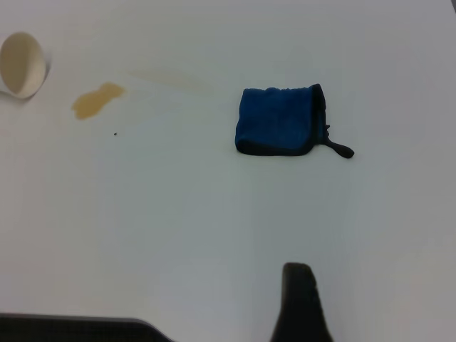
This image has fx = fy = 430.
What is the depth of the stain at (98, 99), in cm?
62.4
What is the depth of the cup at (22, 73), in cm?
62.8
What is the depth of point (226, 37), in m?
0.69
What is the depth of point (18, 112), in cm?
62.2
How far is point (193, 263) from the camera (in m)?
0.49
